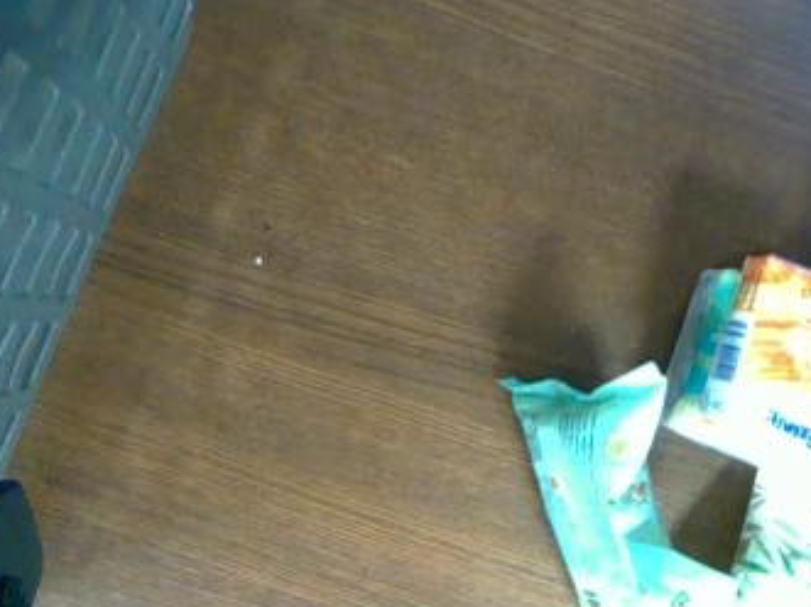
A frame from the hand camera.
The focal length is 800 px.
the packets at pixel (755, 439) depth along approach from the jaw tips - 0.178m
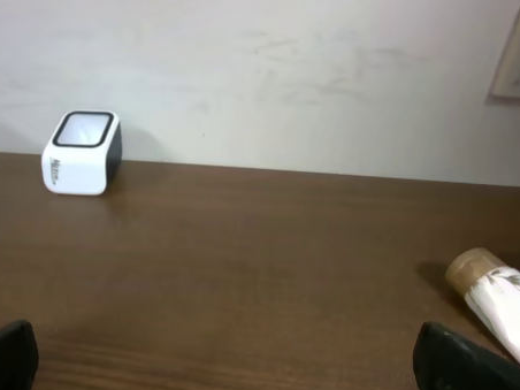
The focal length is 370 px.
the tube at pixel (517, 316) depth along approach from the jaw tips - 0.166m
